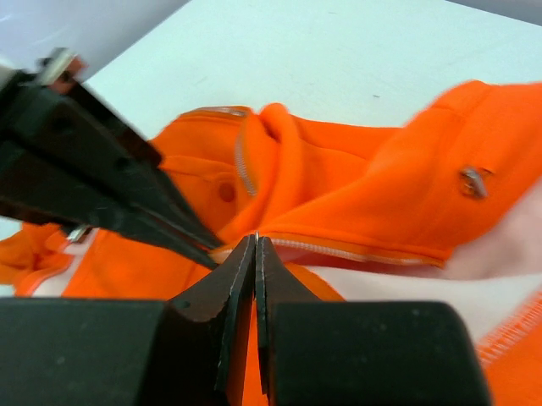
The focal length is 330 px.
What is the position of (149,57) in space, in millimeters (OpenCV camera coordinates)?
(-224, -276, 604)

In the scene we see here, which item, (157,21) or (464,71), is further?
(157,21)

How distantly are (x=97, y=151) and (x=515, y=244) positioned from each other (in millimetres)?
280

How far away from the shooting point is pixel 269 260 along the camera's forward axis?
4.39 inches

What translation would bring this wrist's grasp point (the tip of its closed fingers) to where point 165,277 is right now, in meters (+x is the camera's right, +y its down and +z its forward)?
(-0.085, 0.044, 0.137)

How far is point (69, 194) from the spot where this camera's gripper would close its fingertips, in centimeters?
8.9

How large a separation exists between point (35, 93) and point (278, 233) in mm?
127

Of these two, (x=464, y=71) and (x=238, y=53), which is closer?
(x=464, y=71)

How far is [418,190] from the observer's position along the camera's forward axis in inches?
8.11

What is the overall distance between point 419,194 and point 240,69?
37.1 centimetres

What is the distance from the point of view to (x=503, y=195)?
21.8 cm

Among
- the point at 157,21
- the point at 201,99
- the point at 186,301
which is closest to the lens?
the point at 186,301

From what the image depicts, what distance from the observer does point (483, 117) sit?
0.735 ft

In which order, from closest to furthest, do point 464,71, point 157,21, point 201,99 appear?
1. point 464,71
2. point 201,99
3. point 157,21

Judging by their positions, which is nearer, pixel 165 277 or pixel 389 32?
pixel 165 277

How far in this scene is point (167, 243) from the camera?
0.181 meters

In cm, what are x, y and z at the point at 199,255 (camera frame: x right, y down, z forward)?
(-4.1, 2.7, 18.8)

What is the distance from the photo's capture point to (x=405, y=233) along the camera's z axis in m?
0.212

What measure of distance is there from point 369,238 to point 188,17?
0.617m

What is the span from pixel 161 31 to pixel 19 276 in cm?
50.9

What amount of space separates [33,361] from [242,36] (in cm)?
58.1

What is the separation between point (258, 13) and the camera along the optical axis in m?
0.552

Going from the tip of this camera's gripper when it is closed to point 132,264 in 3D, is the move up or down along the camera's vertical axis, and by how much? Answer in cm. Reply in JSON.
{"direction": "down", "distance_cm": 3.4}

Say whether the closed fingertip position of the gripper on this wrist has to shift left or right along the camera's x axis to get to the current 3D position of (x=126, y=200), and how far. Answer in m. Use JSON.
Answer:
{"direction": "left", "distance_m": 0.067}

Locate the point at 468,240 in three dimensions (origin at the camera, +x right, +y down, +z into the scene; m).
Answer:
(0.140, 0.023, 0.233)

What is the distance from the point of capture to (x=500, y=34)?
0.359 metres

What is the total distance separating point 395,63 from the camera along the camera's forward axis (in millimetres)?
391
